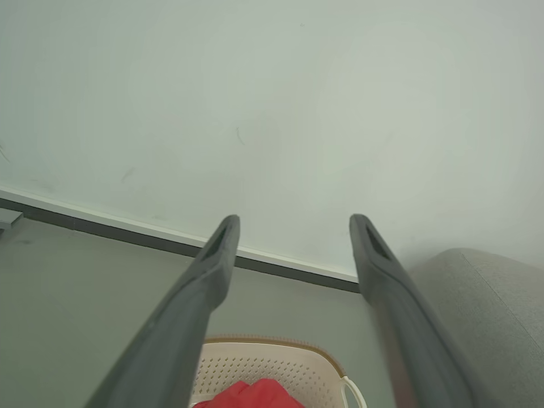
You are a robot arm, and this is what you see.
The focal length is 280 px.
I'm wondering how far the basket seen at (280, 360) is from the surface at (374, 125). Use centimeters.
48.3
which one closer to camera, the basket seen at (280, 360) or the surface at (418, 179)?
basket seen at (280, 360)
Compute the depth of the surface at (374, 125) in camera coordinates. Use centimeters.
56.9
How far is the surface at (447, 281) from where the picture was taken (centimeters)?
59.5
What's the z-distance of the surface at (309, 332) from the camera (centimeters)?
65.5
